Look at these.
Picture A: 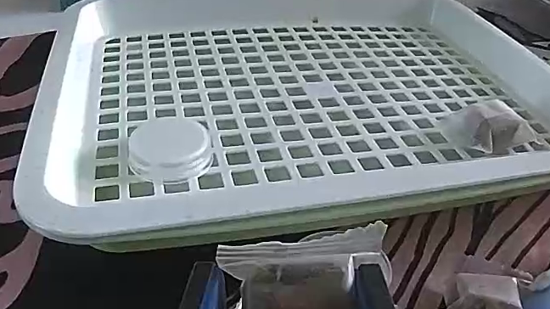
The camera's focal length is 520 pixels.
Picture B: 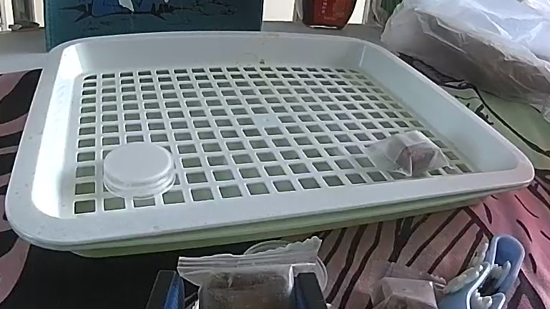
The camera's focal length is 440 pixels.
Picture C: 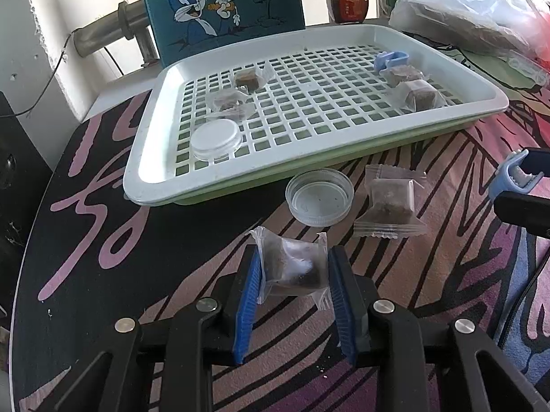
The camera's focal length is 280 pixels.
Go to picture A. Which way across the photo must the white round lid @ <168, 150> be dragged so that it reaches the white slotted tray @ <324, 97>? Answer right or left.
right
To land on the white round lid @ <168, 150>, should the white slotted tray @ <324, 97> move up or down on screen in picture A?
down
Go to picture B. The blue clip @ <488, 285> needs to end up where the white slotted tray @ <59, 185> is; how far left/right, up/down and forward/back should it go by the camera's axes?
left 22.5 cm / up 5.0 cm / forward 3.8 cm
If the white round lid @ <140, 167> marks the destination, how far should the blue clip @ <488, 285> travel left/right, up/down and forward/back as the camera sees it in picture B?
left 17.9 cm / up 6.0 cm / forward 4.0 cm
